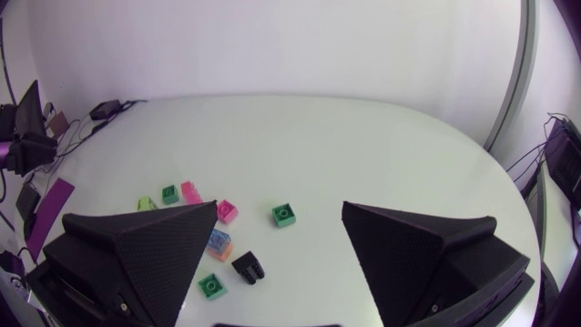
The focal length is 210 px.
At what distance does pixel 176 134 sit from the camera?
572mm

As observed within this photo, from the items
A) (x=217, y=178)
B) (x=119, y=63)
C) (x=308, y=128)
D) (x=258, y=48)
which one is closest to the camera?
(x=217, y=178)

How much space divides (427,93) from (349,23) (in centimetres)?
36.9

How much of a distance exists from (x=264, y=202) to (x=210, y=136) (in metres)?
0.285

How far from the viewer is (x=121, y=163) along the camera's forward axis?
1.594 feet

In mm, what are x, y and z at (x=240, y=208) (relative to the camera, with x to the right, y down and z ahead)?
(-92, 84, 375)

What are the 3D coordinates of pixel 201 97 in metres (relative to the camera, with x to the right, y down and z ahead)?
(-0.362, -0.269, 0.762)

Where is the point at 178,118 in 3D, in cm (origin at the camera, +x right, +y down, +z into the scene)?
(-39.3, -15.4, 64.5)

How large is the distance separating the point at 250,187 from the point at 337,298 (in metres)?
0.265

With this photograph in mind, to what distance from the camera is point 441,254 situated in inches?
1.76

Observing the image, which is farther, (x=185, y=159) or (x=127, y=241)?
(x=185, y=159)

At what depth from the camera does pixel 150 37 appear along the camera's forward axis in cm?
58.8

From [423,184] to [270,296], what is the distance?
37.2 cm

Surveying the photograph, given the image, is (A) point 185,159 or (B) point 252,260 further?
(A) point 185,159

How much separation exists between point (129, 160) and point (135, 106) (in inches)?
20.28

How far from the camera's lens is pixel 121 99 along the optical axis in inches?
33.09

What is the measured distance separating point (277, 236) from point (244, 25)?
0.621 meters

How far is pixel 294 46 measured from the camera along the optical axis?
0.587 metres

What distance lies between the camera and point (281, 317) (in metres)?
0.233

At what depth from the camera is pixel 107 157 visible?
1.690 feet

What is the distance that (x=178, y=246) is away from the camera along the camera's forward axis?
0.072 metres

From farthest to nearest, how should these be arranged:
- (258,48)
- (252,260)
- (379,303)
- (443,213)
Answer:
(258,48) → (443,213) → (252,260) → (379,303)

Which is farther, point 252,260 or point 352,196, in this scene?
point 352,196
